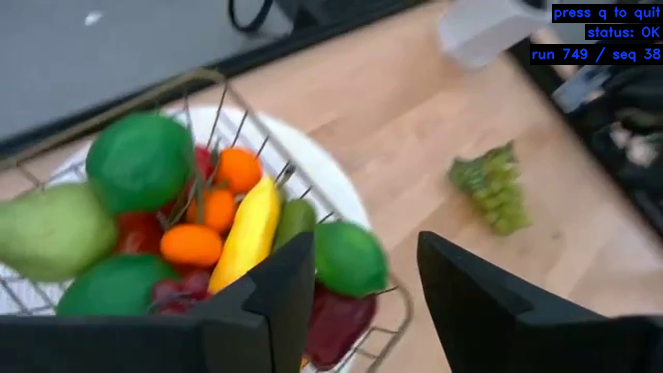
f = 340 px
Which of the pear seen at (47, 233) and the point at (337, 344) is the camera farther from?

point at (337, 344)

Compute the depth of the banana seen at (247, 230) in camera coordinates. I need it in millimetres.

262

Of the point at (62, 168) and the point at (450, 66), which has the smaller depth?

point at (62, 168)

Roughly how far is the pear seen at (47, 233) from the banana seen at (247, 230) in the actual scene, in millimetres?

127

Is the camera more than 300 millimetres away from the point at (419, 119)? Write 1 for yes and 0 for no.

1

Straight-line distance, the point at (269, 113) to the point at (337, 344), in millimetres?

296

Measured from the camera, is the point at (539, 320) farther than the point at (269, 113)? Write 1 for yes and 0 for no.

0

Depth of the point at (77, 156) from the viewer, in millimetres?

343

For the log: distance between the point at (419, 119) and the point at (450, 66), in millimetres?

145

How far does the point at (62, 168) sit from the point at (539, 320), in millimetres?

421

